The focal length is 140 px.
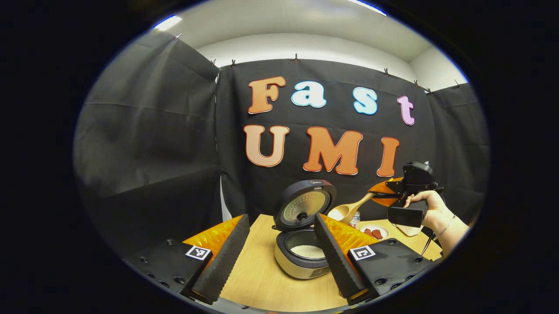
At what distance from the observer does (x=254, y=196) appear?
1042 millimetres

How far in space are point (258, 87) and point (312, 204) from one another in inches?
36.67

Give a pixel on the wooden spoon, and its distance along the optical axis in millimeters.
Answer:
(349,209), 338 millimeters

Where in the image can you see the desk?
(262, 279)

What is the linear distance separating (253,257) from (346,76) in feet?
4.455

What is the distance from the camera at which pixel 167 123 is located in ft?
1.737

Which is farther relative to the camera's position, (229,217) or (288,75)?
(229,217)

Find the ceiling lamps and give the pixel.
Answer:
(168, 22)

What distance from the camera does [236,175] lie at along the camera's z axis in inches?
41.69

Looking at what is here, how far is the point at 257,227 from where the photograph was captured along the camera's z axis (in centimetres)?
74.5

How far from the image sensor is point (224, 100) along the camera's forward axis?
943mm

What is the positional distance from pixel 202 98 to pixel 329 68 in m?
0.959

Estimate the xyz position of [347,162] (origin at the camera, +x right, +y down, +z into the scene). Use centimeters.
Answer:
(43.6, 2.3, 81.9)

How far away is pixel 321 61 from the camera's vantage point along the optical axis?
78.9 centimetres

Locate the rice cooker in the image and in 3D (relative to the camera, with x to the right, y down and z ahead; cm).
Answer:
[301, 257], at (6.8, 34.7, 32.8)

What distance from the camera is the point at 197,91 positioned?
73.1cm

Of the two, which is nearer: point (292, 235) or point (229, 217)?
point (292, 235)

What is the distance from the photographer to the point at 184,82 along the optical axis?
59.2 cm

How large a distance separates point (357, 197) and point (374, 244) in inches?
36.43

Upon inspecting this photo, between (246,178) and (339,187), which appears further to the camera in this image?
(246,178)

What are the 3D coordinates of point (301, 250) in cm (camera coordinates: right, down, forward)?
(9.3, 45.8, 48.0)
